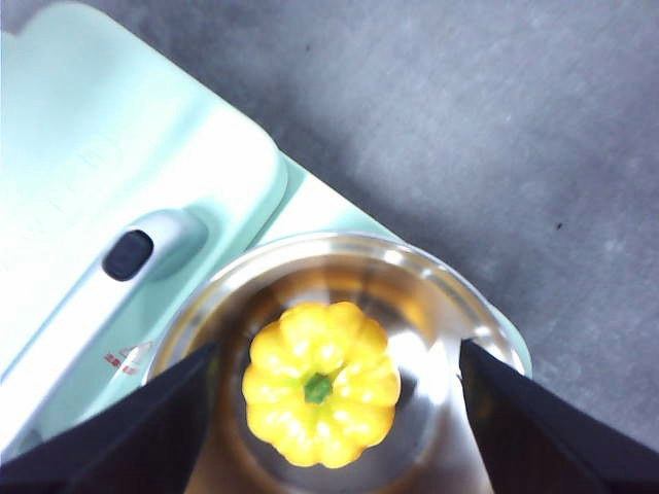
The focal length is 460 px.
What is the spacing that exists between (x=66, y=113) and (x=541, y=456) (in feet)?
0.88

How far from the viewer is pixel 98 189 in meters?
0.24

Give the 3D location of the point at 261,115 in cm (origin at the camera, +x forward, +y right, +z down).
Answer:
(34.0, -5.6, -9.5)

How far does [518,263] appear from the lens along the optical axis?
0.33 m

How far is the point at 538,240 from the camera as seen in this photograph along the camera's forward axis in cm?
33.1

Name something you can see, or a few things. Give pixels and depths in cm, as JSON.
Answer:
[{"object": "yellow pumpkin", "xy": [320, 384], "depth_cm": 21.3}]

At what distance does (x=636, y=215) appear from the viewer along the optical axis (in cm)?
33.3

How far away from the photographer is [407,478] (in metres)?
0.24

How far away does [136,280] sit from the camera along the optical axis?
0.20 m

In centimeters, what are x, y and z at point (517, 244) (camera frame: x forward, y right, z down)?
(33.1, 12.8, -0.1)

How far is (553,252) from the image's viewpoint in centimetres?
33.1

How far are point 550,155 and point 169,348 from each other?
11.36 inches

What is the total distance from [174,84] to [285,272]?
12.7 centimetres

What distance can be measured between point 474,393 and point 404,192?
24.0 cm

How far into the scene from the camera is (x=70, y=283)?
0.23 metres

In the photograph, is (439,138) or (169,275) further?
(439,138)

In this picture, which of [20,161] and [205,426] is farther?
[20,161]

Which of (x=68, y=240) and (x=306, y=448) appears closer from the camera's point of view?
(x=306, y=448)
